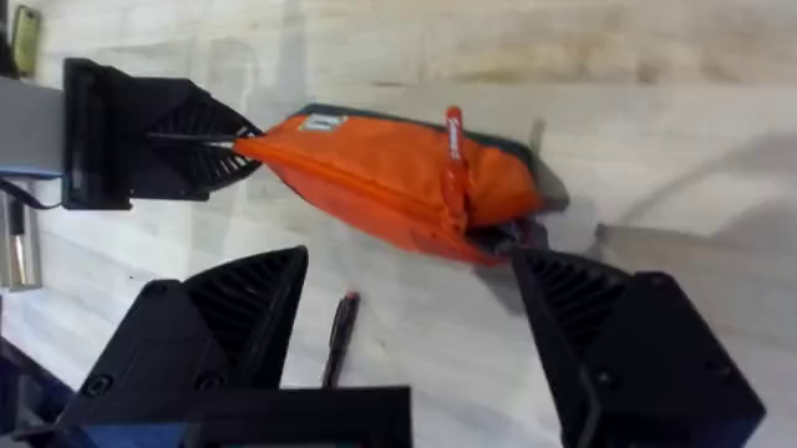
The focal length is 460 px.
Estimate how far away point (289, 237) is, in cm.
43.6
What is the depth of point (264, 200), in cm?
45.2
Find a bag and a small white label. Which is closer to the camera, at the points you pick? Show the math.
Bag: at (425, 182), depth ≈ 26.8 cm
Small white label: at (325, 123), depth ≈ 34.2 cm
Depths: 26.8 < 34.2
Answer: bag
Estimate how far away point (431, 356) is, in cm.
35.7
